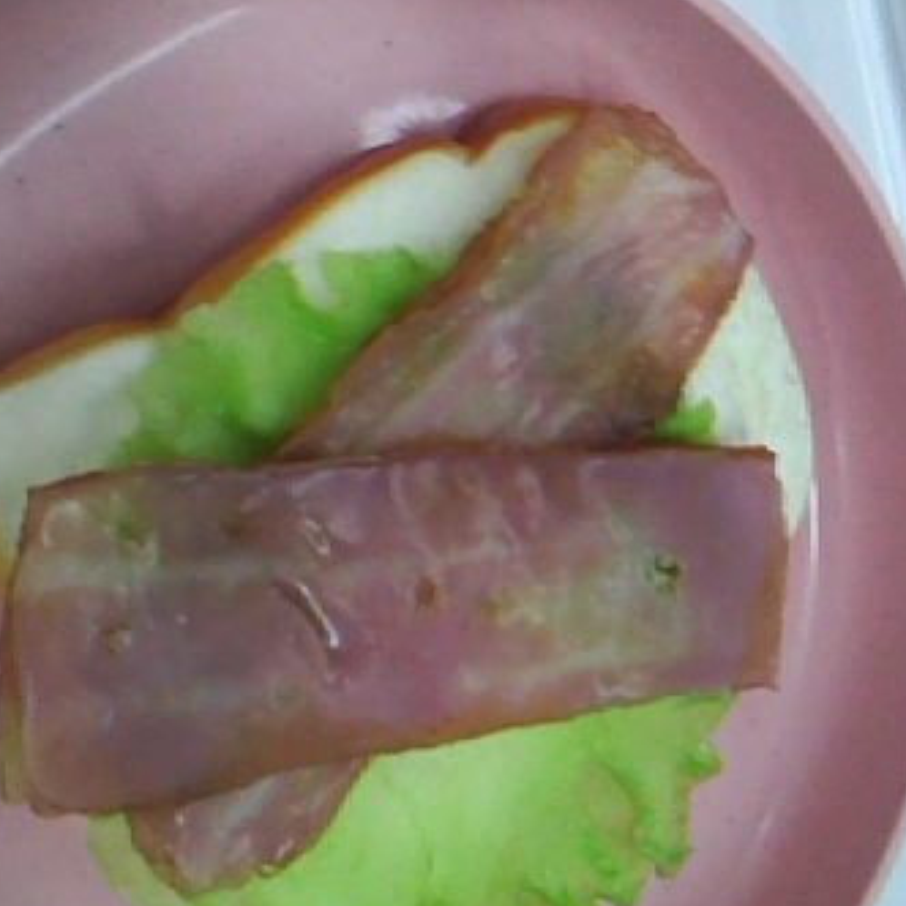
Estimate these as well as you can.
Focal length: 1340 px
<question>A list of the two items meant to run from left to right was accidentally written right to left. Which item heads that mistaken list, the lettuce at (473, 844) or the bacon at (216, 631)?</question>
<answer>the lettuce</answer>
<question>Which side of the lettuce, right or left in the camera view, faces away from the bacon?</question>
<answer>right</answer>
